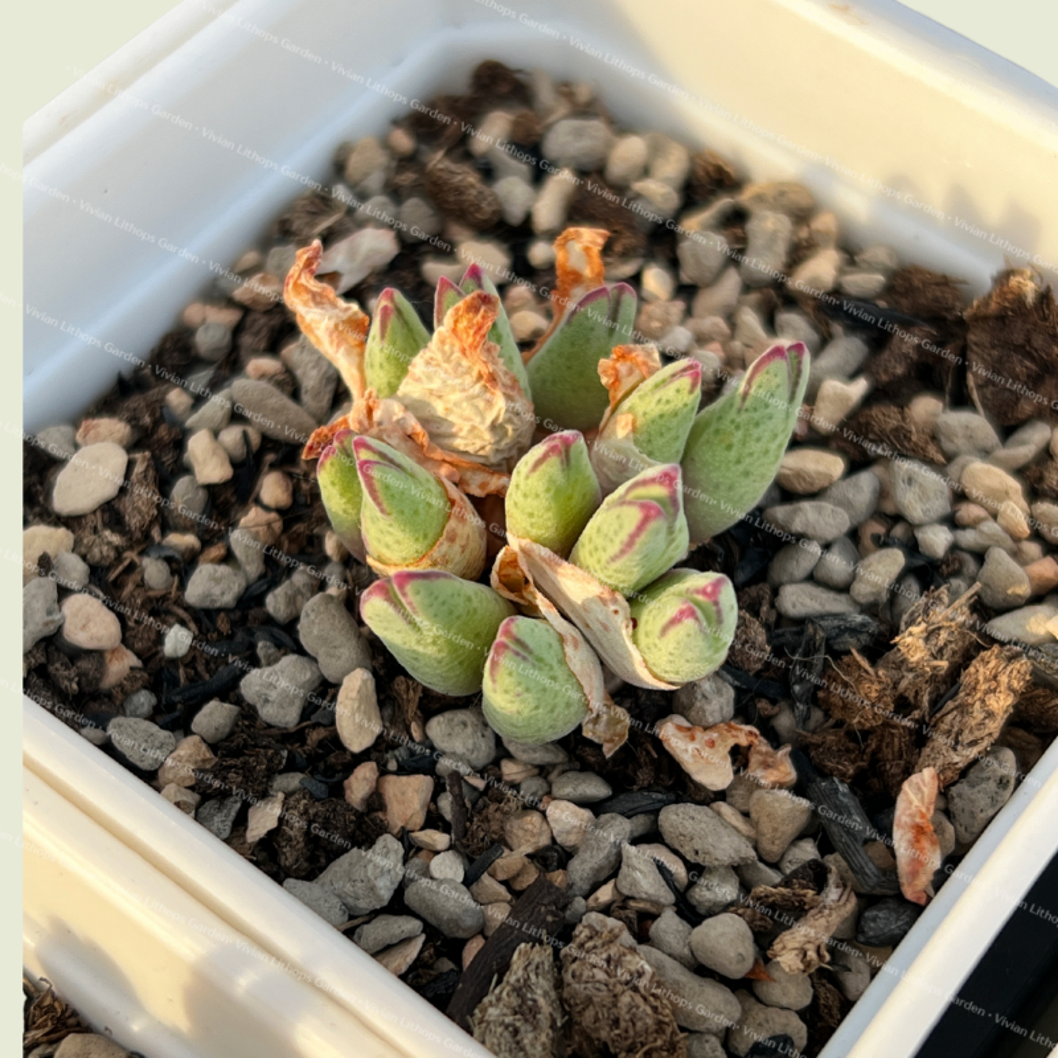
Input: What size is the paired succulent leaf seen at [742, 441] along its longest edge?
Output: Roughly 16 millimetres.
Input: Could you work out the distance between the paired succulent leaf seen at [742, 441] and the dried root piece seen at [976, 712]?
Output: About 29 millimetres apart.
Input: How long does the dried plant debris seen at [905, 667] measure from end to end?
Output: It comes to about 14 millimetres.
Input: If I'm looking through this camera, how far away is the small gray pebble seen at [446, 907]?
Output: Estimated at 129 millimetres.
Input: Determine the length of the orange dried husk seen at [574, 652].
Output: Around 17 millimetres, longest side.
